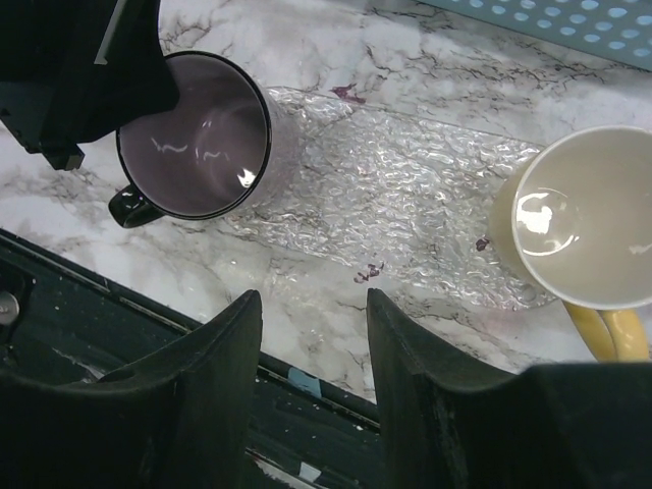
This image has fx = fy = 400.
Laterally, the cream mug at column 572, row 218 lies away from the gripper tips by 17 cm to the right.
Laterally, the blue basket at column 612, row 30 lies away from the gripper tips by 17 cm to the right.
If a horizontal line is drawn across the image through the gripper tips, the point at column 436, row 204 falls above it.
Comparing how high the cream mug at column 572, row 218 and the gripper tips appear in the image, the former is higher.
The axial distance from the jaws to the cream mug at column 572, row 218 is 11 cm.
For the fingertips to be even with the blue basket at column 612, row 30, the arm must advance 16 cm.
